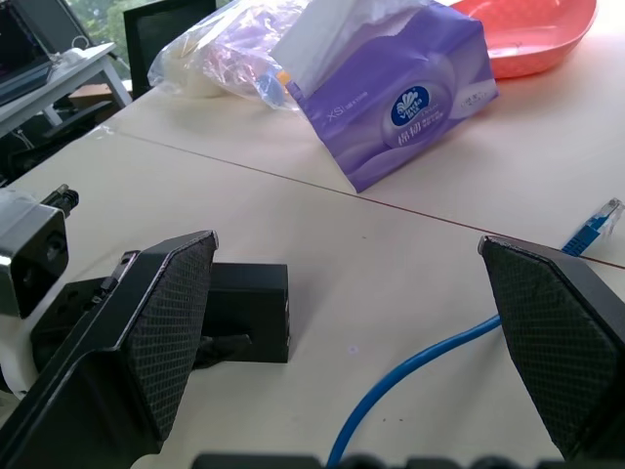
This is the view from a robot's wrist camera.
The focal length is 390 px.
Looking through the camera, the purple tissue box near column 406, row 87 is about 256 mm away.
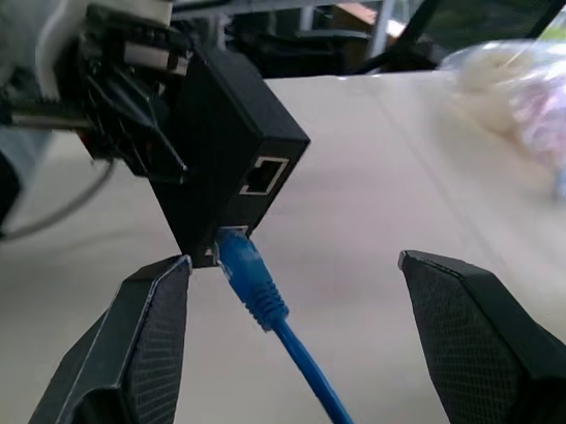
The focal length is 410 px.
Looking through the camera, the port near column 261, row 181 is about 122 mm away.
